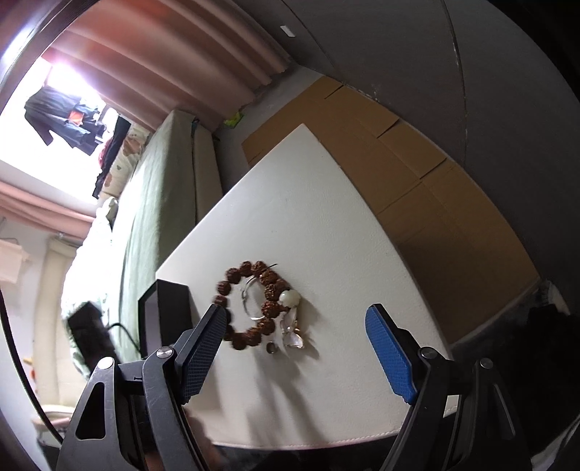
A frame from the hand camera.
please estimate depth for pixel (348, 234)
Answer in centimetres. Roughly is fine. 19 centimetres
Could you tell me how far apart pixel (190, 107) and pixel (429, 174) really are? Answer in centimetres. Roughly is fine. 148 centimetres
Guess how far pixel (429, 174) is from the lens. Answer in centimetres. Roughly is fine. 56 centimetres
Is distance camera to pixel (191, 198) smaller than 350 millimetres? nope
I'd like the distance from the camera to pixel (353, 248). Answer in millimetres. 186 millimetres
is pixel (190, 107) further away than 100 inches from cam nope
